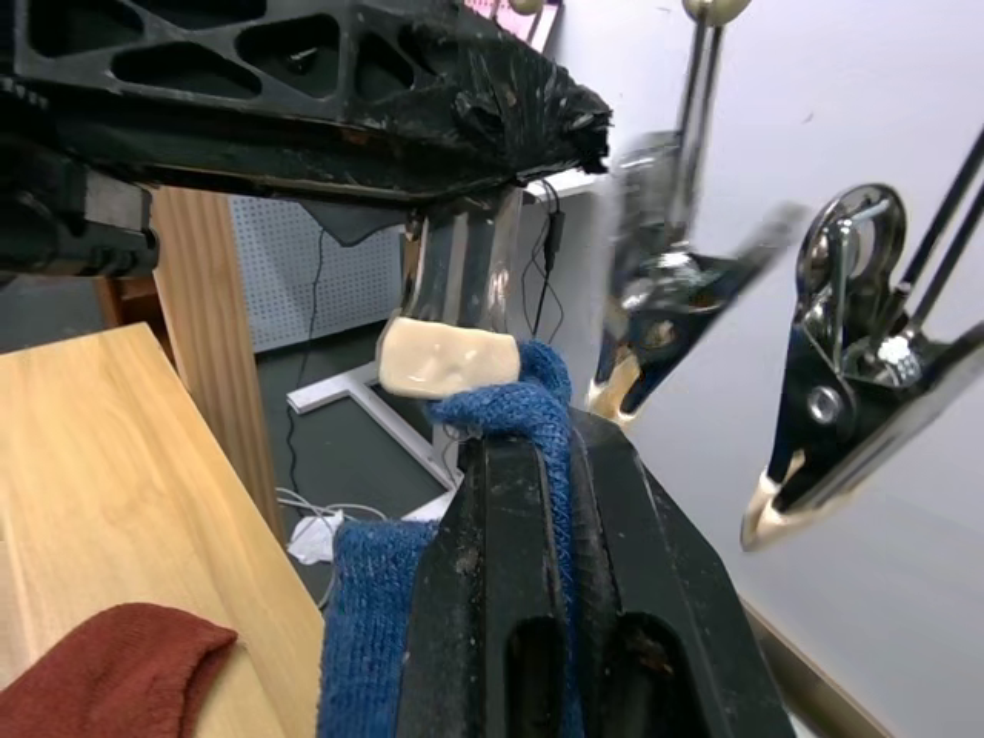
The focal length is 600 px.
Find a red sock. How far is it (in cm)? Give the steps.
Position in the image: (134, 672)
Edge pixels: (28, 671), (219, 671)
Size in the image = 219 - 28 = 191 px
True size ~ 6.7 cm
Distance from the camera = focal length * true size / size in the image = 600 * 6.7 / 191 = 21.0 cm
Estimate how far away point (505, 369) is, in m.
0.093
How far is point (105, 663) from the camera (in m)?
0.223
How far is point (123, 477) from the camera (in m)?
0.316
